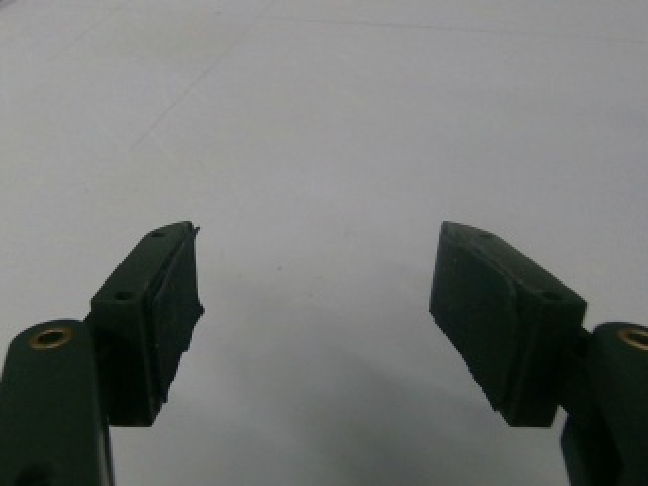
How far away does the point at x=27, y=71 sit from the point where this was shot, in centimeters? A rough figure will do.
26 centimeters, roughly.

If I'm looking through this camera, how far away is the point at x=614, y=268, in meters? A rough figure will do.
It's about 0.15 meters away.

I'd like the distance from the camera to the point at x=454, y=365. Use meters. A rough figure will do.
I'd estimate 0.13 meters.

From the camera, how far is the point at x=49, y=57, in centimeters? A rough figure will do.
Looks like 27 centimeters.

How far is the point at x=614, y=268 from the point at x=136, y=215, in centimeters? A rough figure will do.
They're about 17 centimeters apart.

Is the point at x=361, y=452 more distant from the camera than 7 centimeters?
yes

